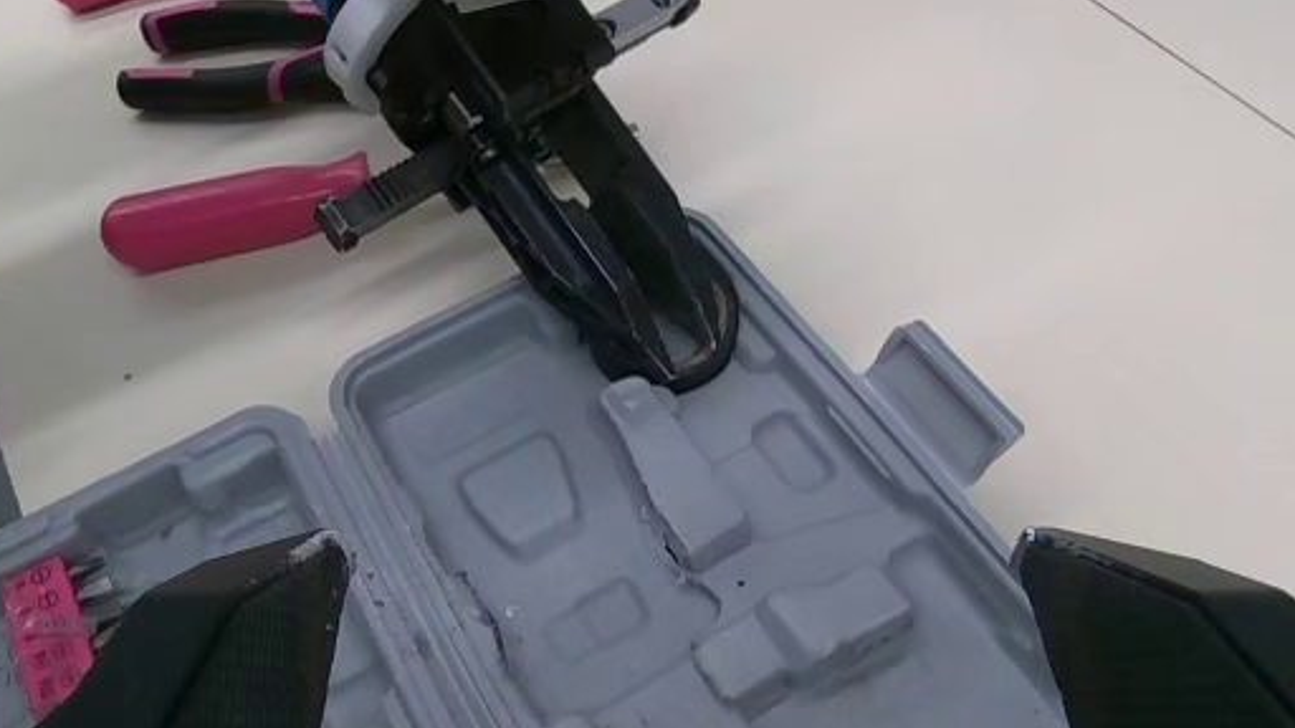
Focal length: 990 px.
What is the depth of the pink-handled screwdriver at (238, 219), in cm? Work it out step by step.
True size ≈ 2.3 cm
Edge pixels: (230, 177), (245, 252)
Size in pixels = √((245 − 230)² + (252 − 177)²) = 76 px
Depth = focal length × true size ÷ size in pixels = 990 × 2.3 ÷ 76 = 30.0 cm
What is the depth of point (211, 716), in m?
0.07
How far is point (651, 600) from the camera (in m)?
0.23
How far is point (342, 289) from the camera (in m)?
0.30
